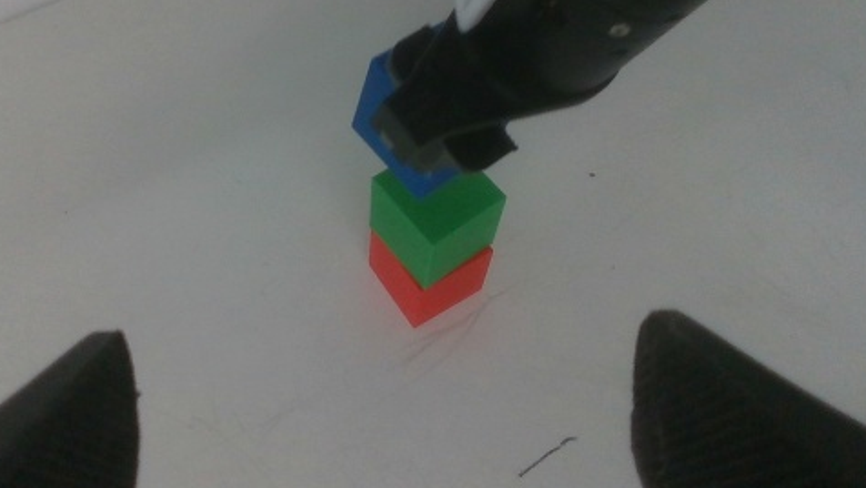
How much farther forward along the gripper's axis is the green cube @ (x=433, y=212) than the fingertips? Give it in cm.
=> 27.3 centimetres
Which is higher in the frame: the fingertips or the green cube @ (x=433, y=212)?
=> the green cube @ (x=433, y=212)
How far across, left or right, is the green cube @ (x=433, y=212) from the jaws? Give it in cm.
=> 3.0 centimetres to the right
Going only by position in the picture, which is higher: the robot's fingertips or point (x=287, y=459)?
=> the robot's fingertips
